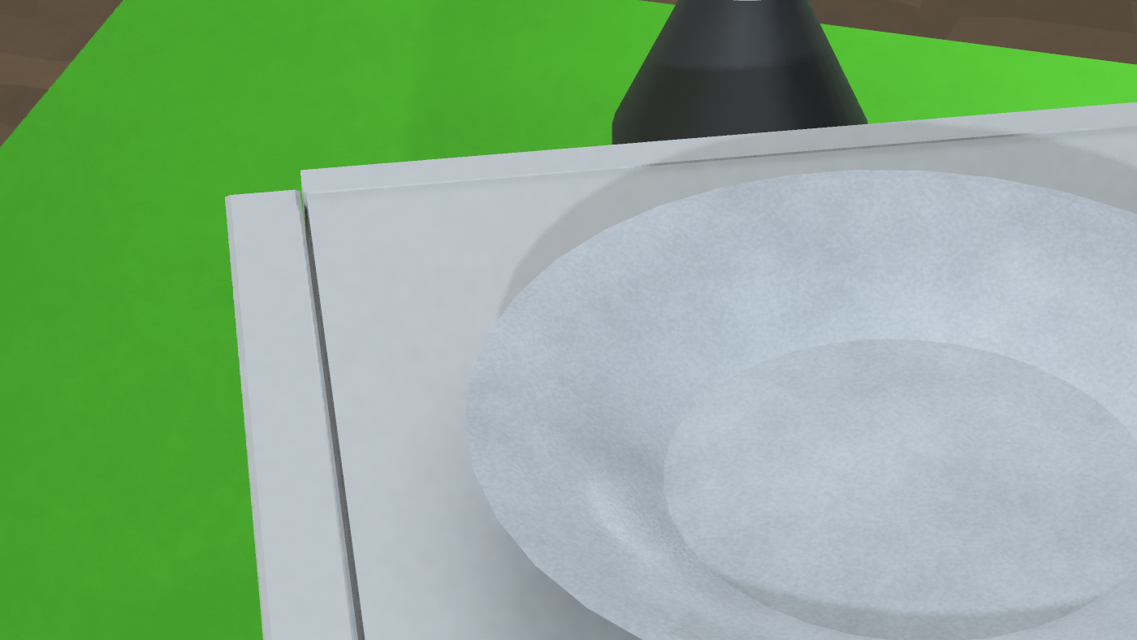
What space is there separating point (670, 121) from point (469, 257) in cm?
13.4

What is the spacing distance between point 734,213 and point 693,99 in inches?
5.64

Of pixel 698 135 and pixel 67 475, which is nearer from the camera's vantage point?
pixel 698 135

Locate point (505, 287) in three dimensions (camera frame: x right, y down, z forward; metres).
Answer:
(-0.011, -0.006, 0.530)

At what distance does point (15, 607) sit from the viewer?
2.421ft

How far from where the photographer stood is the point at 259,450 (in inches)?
19.37

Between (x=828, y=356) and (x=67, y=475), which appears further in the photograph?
(x=67, y=475)

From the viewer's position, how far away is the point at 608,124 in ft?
3.034

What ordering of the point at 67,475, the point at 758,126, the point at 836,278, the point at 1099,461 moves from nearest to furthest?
1. the point at 1099,461
2. the point at 836,278
3. the point at 758,126
4. the point at 67,475

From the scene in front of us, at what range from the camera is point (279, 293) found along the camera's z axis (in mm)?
529

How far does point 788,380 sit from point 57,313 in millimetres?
388

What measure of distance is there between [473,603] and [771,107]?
0.224 meters

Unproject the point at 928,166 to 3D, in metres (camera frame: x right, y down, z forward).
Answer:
(0.068, -0.029, 0.563)

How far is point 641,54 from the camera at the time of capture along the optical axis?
0.961 metres

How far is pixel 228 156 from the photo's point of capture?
911mm

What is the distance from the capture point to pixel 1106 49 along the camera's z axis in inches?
106.02

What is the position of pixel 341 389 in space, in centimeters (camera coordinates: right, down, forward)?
(-3.8, 1.2, 50.6)

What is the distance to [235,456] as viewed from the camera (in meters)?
0.788

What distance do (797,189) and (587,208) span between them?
47mm

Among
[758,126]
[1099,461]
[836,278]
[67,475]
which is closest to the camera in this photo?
[1099,461]

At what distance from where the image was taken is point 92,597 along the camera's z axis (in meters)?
0.741

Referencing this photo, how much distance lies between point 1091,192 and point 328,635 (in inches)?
7.16

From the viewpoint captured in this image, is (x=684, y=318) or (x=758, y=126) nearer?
(x=684, y=318)
